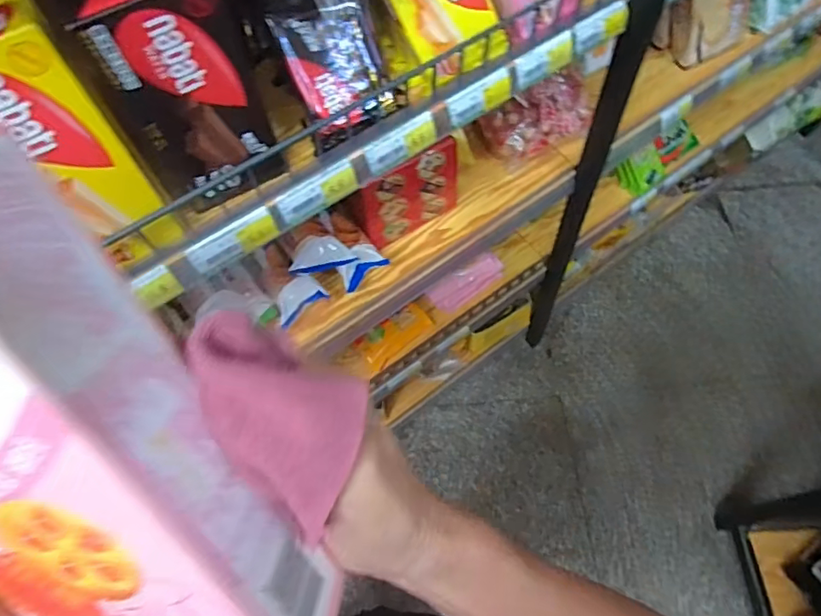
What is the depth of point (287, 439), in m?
0.18
